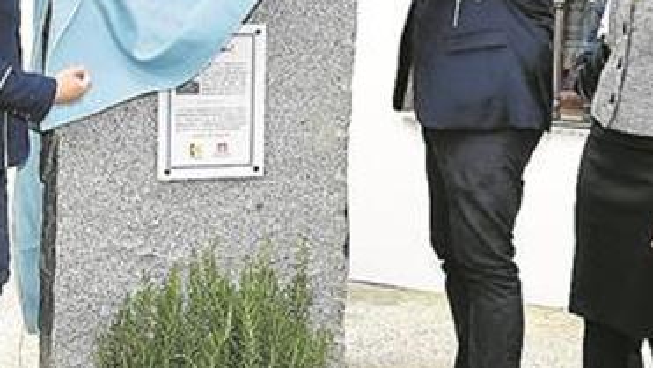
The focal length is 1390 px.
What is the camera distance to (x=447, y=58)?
364cm

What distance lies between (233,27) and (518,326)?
1095mm

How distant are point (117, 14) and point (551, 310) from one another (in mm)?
2601

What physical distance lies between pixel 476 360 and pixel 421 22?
36.1 inches

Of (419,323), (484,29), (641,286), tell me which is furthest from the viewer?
(419,323)

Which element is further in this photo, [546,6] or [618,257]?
[546,6]

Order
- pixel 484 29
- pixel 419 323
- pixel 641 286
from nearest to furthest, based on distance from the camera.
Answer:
pixel 641 286, pixel 484 29, pixel 419 323

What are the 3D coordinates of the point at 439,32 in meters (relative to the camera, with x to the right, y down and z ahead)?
(0.30, -0.40, 3.68)

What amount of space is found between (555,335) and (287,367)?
5.85 ft

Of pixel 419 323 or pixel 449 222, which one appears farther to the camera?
pixel 419 323

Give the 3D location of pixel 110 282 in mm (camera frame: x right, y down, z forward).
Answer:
(-586, 267, 3757)

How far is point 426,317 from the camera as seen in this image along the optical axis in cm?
544

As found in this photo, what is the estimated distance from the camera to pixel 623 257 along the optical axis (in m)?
3.09

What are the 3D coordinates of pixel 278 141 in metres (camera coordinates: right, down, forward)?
(-0.13, -0.12, 3.90)

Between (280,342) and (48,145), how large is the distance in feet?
2.67

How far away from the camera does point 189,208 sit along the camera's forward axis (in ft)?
12.5

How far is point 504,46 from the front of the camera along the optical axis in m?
3.61

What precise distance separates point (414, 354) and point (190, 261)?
1359mm

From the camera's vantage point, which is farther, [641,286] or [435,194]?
[435,194]

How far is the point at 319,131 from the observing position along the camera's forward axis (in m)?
3.95

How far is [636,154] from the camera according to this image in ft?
10.1

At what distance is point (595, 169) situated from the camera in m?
3.16

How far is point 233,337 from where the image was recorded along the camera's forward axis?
3639 mm
